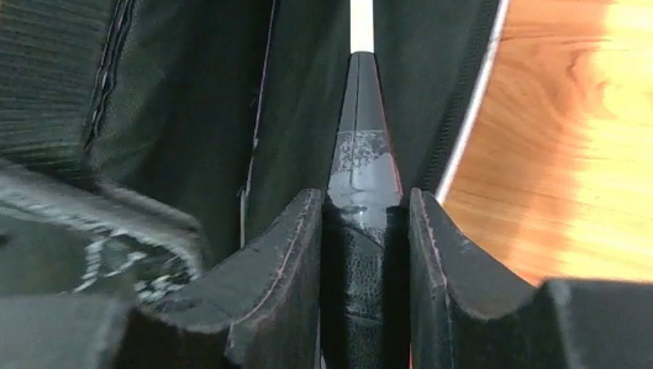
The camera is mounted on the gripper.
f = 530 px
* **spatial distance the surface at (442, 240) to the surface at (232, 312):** 4.8 centimeters
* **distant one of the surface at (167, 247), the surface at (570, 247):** the surface at (570, 247)
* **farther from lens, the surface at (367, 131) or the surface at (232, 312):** the surface at (367, 131)
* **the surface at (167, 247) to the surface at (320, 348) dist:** 4.7 centimeters
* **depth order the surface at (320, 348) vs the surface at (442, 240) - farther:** the surface at (320, 348)
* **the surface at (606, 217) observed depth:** 21.9 centimeters
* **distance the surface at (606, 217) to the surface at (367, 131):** 13.5 centimeters
